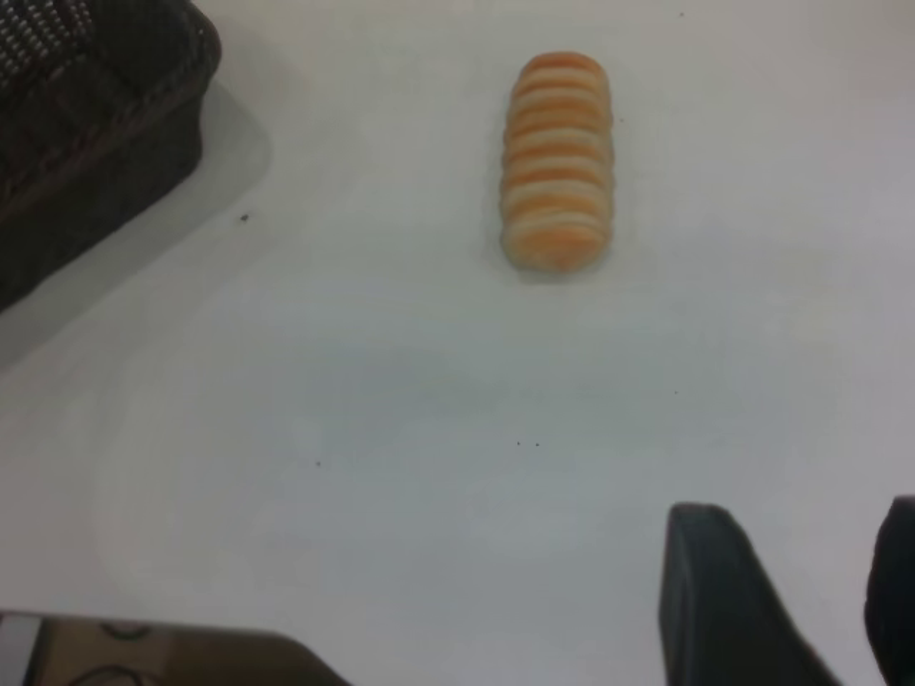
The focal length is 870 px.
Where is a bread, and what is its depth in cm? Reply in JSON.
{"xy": [559, 160], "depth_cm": 47.1}
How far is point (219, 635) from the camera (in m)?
0.431
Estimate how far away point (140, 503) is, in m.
0.468
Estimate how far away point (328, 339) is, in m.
0.502
